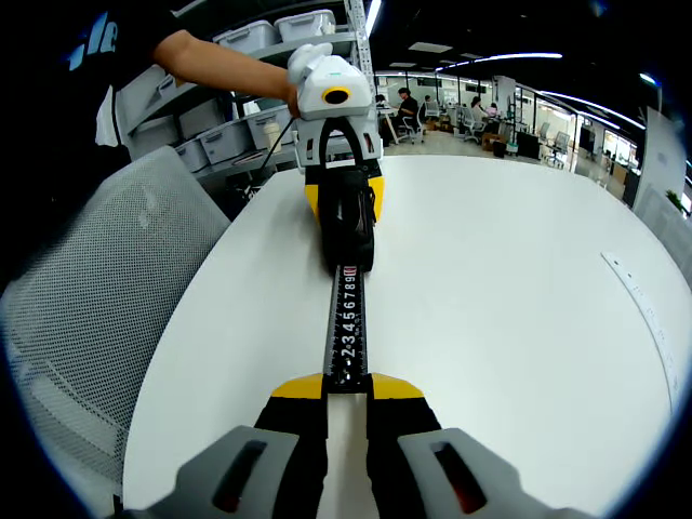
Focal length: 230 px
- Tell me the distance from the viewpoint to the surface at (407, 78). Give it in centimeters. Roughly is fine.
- ~414 centimeters.
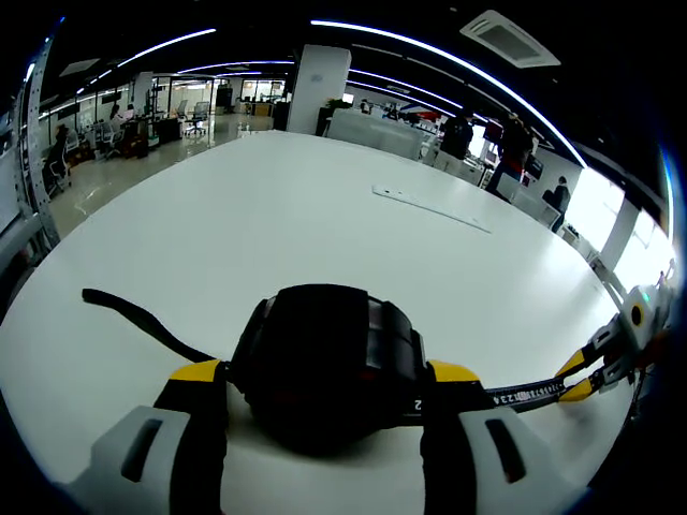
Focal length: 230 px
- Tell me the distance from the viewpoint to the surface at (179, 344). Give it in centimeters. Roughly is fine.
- ~12 centimeters.
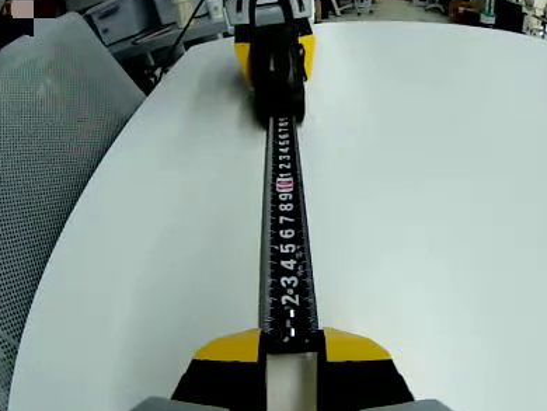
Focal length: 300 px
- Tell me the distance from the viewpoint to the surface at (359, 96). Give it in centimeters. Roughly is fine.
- ~29 centimeters.
